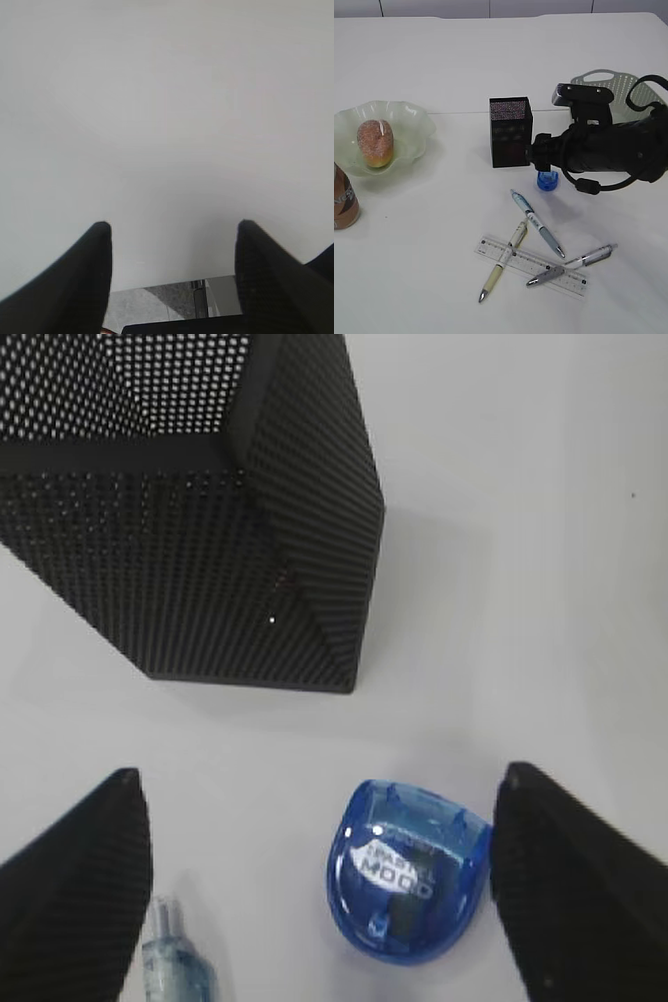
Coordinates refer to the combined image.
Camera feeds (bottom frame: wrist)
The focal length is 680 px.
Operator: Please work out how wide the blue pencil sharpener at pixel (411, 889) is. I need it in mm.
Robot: Approximately 38 mm
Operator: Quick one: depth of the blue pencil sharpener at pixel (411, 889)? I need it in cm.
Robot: Approximately 16.3 cm
